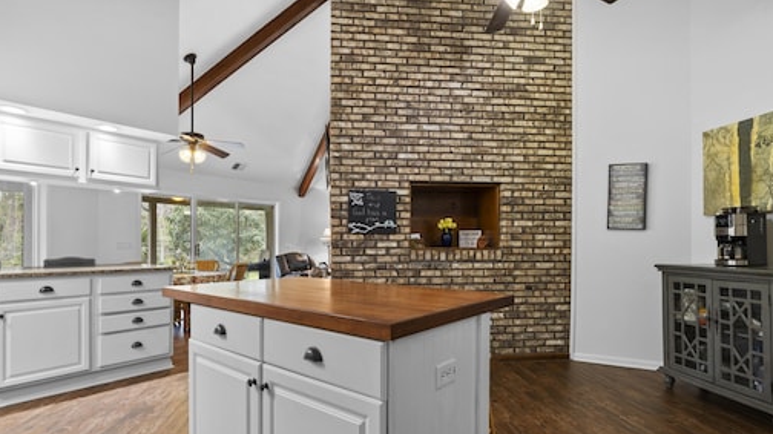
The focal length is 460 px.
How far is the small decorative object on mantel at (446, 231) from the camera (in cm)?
433.2
